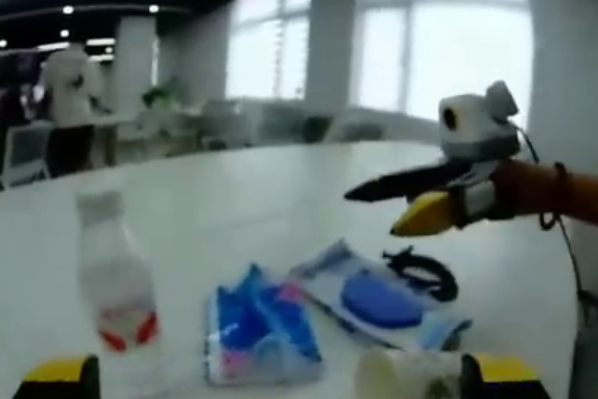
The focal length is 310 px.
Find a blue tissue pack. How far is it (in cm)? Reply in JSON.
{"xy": [268, 322], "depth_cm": 26.1}
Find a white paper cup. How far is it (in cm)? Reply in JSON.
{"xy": [404, 388], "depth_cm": 17.3}
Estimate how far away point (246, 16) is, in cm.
366.0
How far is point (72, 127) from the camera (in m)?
2.011
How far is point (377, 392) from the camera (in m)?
0.193
